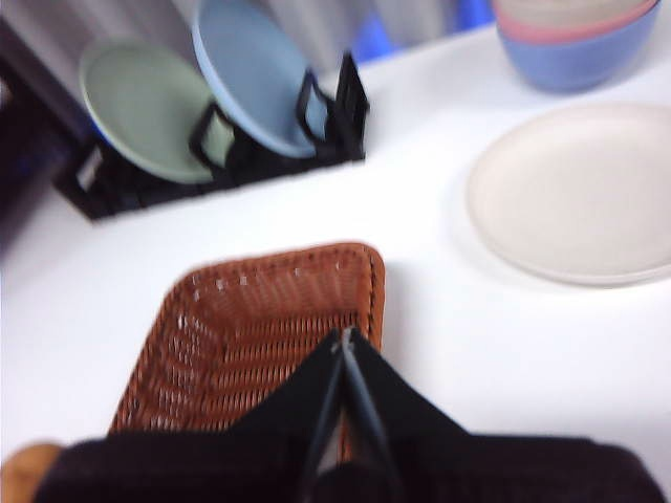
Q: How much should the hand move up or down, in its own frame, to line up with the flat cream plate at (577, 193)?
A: down by 0.030 meters
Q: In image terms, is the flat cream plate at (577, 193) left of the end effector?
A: nope
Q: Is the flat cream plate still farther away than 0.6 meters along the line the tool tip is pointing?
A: nope
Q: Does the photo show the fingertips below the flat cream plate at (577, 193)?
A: yep
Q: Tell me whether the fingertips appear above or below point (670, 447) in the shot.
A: above
